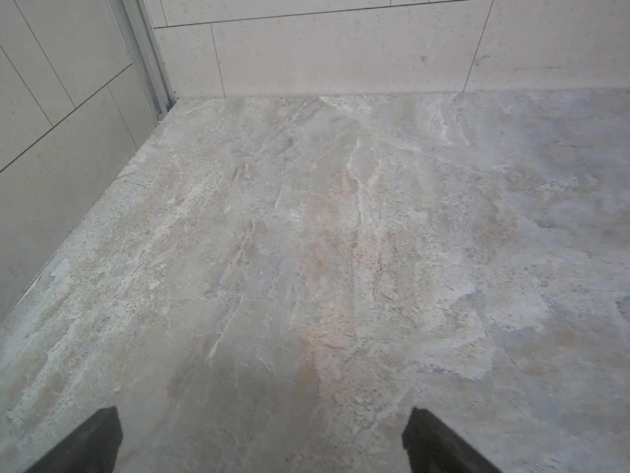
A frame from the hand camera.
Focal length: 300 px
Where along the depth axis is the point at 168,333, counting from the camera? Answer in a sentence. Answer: It's roughly 183 mm from the lens.
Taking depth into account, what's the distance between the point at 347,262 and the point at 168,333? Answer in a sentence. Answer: That's roughly 128 mm.
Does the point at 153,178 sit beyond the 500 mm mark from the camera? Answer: no
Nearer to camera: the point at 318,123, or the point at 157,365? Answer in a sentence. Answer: The closer one is the point at 157,365.
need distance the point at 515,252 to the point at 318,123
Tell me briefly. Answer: Straight line: 216 mm.
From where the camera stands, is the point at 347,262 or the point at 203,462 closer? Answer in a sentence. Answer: The point at 203,462 sits closer.
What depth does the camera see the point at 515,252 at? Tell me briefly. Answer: Looks like 224 mm.
